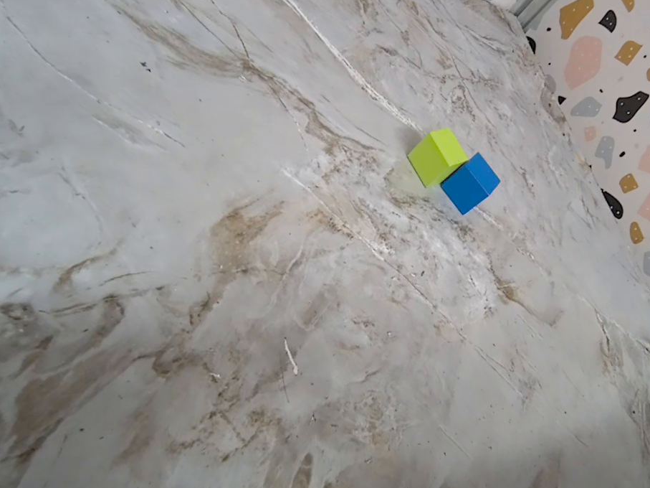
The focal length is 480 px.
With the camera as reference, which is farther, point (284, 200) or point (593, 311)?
point (593, 311)

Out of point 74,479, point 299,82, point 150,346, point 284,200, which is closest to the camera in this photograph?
point 74,479

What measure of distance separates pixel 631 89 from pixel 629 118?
0.034 m

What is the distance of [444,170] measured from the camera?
1.239 feet

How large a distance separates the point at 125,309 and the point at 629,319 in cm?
48.2

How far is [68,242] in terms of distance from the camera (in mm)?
226

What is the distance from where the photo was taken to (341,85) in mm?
394

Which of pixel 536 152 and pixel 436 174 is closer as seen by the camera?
pixel 436 174

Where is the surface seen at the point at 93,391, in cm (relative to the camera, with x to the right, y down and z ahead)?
(-9.6, 5.8, 20.2)

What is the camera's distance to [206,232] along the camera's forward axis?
26.6cm

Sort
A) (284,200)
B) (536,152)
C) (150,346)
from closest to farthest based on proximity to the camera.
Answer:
(150,346), (284,200), (536,152)

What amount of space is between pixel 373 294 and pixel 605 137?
0.511 metres

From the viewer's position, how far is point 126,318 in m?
0.223

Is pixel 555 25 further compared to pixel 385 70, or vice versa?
pixel 555 25

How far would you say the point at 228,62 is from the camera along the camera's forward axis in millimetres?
337

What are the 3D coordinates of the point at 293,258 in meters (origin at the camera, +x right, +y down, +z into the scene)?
(-0.018, 0.010, 0.289)

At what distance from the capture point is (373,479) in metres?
0.248

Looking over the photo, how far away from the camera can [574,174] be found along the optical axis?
0.562m

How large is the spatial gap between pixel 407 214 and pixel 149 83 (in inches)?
7.48

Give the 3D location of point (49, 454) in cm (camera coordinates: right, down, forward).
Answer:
(-10.5, 7.6, 18.4)

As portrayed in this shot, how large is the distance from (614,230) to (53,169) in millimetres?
566

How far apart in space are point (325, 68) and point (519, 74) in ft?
1.074

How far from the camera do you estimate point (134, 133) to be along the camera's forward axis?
0.892 feet
